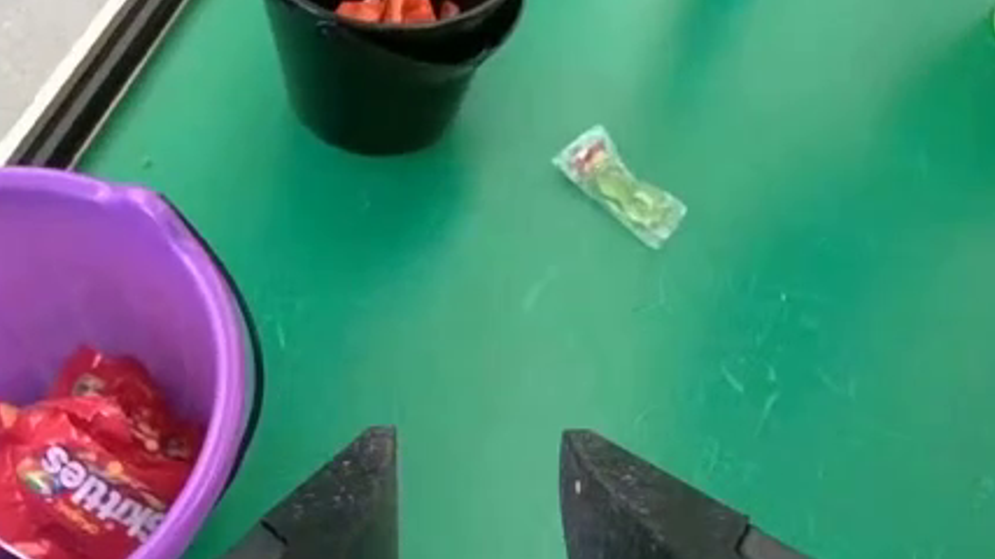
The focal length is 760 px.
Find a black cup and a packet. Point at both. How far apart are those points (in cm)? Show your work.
Black cup: pixel (373, 75), depth ≈ 37.2 cm
Packet: pixel (644, 206), depth ≈ 45.2 cm
Difference across the image ≈ 16.6 cm
Depth difference = 45.2 - 37.2 = 8.0 cm
Straight-line distance = √(difference across the image² + depth difference²) = √(16.6² + 8.0²) = 18.4 cm
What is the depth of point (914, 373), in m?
0.42
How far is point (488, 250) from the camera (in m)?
0.43
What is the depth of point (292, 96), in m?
0.44
